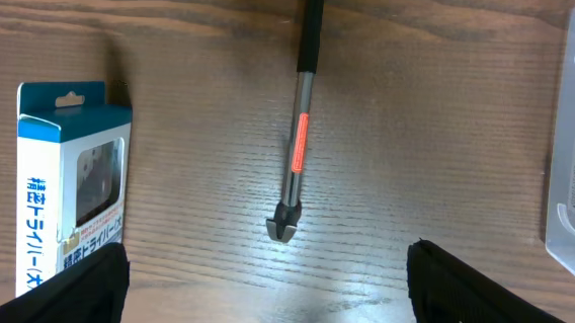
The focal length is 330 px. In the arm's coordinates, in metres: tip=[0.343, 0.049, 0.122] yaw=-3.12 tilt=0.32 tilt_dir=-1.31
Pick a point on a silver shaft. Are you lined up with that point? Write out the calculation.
Silver shaft: at (292, 184)
Spot straight below the gripper: (288, 172)
Error right in the picture ≈ 0.002 m
Error up in the picture ≈ -0.007 m
Picture right, in the arm's axes = (cos(yaw), sin(yaw)) = (cos(-3.12), sin(-3.12)) = (-1.000, -0.022)
Picture up, in the arm's axes = (-sin(yaw), cos(yaw)) = (0.022, -1.000)
Move = error right × picture right + error up × picture up = 0.002 × (-1.000, -0.022) + (-0.007) × (0.022, -1.000) = (-0.002, 0.007) m
Goal = tip + move = (0.343, 0.049) + (-0.002, 0.007) = (0.341, 0.056) m
Length of the move = √((-0.002)² + 0.007²) = 0.007 m
Lined up (within 0.02 m)? 0.007 < 0.02, so yes
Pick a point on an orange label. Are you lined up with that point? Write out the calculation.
Orange label: at (303, 122)
Spot straight below the gripper: (288, 172)
Error right in the picture ≈ 0.008 m
Error up in the picture ≈ 0.030 m
Picture right, in the arm's axes = (cos(yaw), sin(yaw)) = (cos(-3.12), sin(-3.12)) = (-1.000, -0.022)
Picture up, in the arm's axes = (-sin(yaw), cos(yaw)) = (0.022, -1.000)
Move = error right × picture right + error up × picture up = 0.008 × (-1.000, -0.022) + 0.030 × (0.022, -1.000) = (-0.007, -0.030) m
Goal = tip + move = (0.343, 0.049) + (-0.007, -0.030) = (0.336, 0.019) m
Length of the move = √((-0.007)² + (-0.030)²) = 0.031 m
Lined up (within 0.02 m)? 0.031 ≥ 0.02, so no
